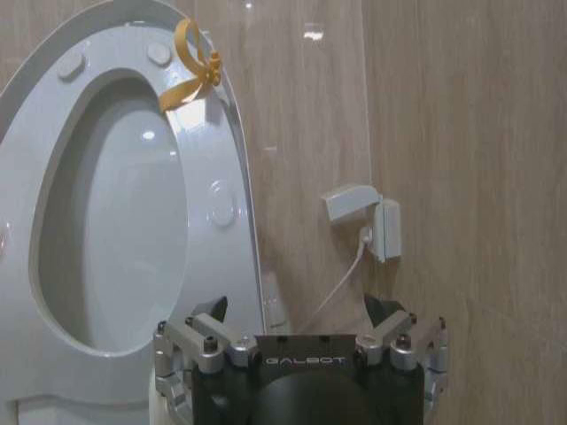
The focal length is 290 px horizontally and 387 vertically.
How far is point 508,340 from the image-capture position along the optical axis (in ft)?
1.121

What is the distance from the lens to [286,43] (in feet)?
2.383

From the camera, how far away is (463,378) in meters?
0.433

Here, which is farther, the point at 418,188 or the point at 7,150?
the point at 418,188

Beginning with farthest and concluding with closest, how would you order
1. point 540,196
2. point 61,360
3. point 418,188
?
point 418,188 > point 61,360 > point 540,196

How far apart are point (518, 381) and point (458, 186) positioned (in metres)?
0.195

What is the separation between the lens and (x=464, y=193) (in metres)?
0.399

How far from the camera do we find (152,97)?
1.432ft

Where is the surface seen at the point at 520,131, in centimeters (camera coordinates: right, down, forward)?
(25.0, -7.0, 30.7)

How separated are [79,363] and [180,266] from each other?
0.149 meters

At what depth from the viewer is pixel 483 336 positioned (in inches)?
15.11

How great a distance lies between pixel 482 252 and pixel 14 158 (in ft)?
2.076

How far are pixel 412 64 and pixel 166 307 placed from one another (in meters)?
0.515

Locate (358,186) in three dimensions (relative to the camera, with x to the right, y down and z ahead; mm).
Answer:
(149, -50, 610)

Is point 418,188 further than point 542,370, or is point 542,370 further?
point 418,188

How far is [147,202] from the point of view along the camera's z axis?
42.6cm

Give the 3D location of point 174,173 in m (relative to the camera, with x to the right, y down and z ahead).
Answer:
(-0.171, -0.050, 0.429)

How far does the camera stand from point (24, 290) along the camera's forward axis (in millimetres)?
348

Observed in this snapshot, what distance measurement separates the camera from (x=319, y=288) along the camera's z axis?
0.723 metres

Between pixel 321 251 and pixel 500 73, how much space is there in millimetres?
466

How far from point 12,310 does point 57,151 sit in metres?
0.161

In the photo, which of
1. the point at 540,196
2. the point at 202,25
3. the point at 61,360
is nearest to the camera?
the point at 540,196

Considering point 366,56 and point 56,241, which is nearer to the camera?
point 56,241
